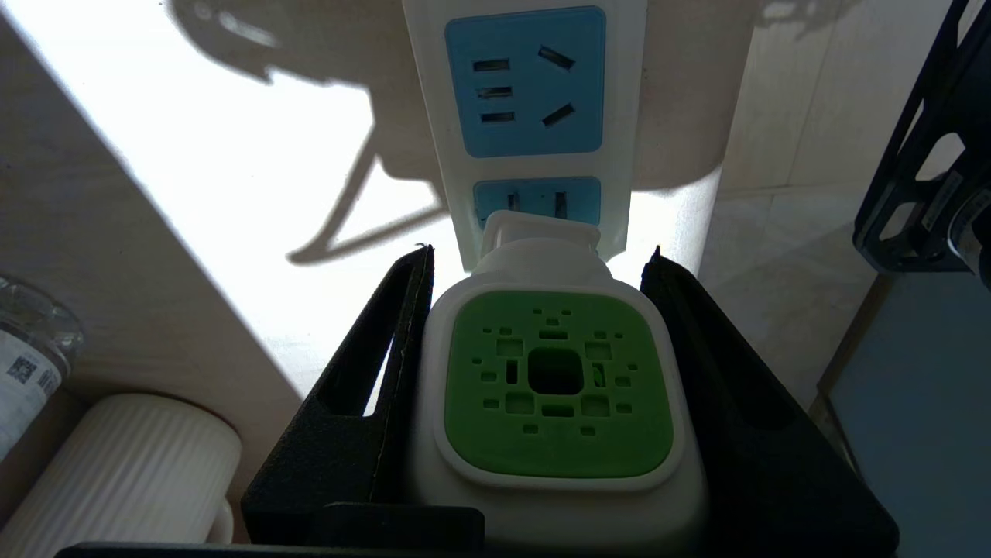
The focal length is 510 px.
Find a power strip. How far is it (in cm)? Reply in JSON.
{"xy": [528, 63], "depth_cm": 11.1}
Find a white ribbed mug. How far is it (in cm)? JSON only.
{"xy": [135, 477], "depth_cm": 26.4}
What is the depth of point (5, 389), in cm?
20.9
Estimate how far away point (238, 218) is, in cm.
18.8
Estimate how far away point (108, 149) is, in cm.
16.9
